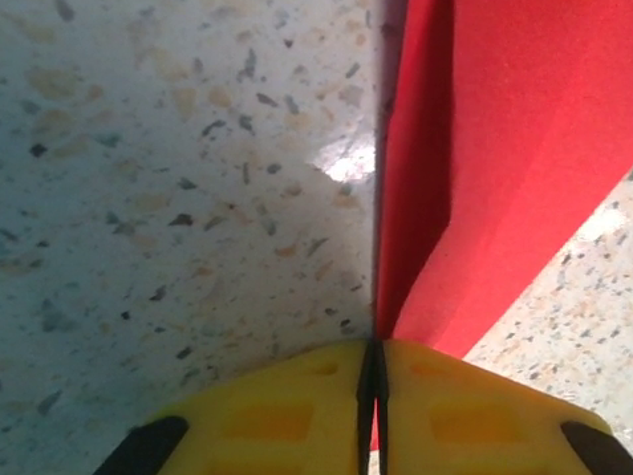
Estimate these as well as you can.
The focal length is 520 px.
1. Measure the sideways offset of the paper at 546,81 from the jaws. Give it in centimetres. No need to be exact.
Roughly 3 cm to the right for the paper at 546,81.
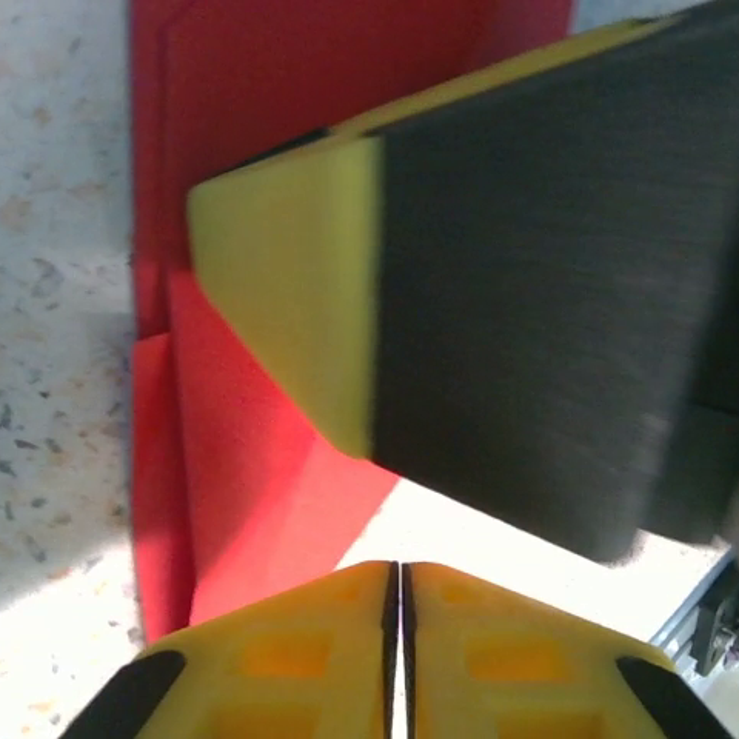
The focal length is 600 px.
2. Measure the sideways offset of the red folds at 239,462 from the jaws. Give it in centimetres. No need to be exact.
Roughly 3 cm to the left for the red folds at 239,462.
